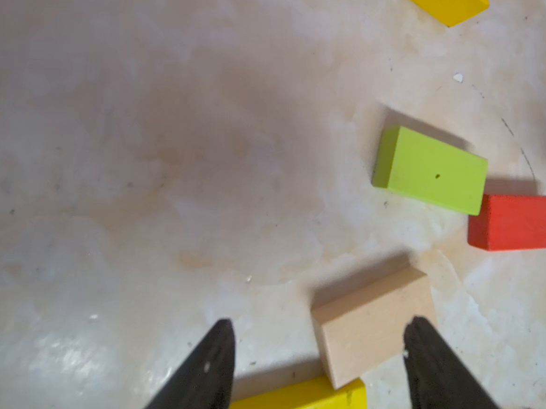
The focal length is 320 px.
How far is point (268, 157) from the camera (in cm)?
14.4
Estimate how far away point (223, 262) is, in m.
0.136
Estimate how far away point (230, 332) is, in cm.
9.1
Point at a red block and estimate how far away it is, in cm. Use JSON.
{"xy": [517, 222], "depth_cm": 18.0}
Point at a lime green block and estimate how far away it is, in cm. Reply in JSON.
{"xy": [423, 169], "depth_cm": 15.7}
